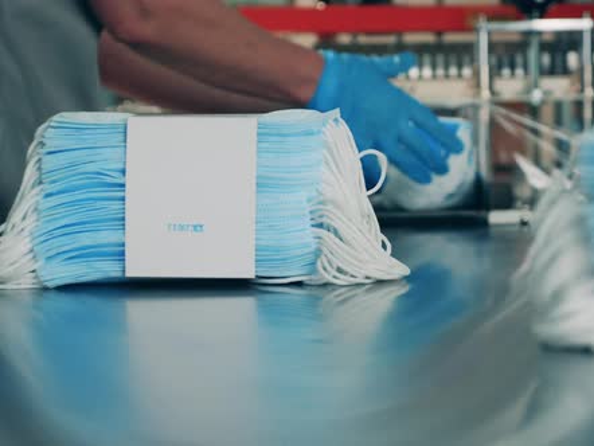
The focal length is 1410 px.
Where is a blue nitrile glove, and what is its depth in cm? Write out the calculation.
Position in the image: (385, 114)
Opposite edges: (321, 53), (445, 172)
Size in the image = sqrt((445 - 321)^2 + (172 - 53)^2) = 172 px
True size: about 13.7 cm
Depth = focal length * true size / size in the image = 1410 * 13.7 / 172 = 112.3 cm
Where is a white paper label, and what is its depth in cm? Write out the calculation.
Position in the image: (191, 196)
Opposite edges: (190, 277), (192, 116)
Size in the image = sqrt((192 - 190)^2 + (277 - 116)^2) = 161 px
True size: about 9.1 cm
Depth = focal length * true size / size in the image = 1410 * 9.1 / 161 = 79.7 cm
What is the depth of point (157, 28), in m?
1.08
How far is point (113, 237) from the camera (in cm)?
80.5
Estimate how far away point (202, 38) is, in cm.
108.7
